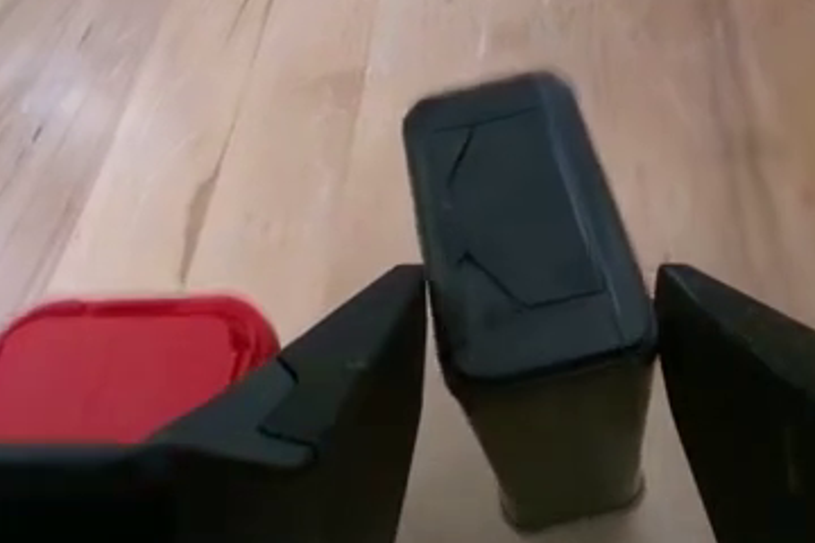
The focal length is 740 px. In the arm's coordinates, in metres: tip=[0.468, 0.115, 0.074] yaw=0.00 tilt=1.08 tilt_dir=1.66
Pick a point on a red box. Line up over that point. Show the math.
Red box: at (100, 369)
Where the gripper would land: (547, 301)
Offset right in the image ≈ -0.067 m
Offset up in the image ≈ -0.008 m
Image right, in the arm's axes = (cos(yaw), sin(yaw)) = (cos(0.00), sin(0.00)) = (1.000, 0.000)
Image up, in the arm's axes = (-sin(yaw), cos(yaw)) = (0.000, 1.000)
Move = offset right × image right + offset up × image up = -0.067 × (1.000, 0.000) + (-0.008) × (0.000, 1.000) = (-0.067, -0.008) m
Goal = tip + move = (0.468, 0.115) + (-0.067, -0.008) = (0.401, 0.107) m
Length of the move = √((-0.067)² + (-0.008)²) = 0.067 m
Lined up before the move (within 0.02 m)? 0.067 ≥ 0.02, so no
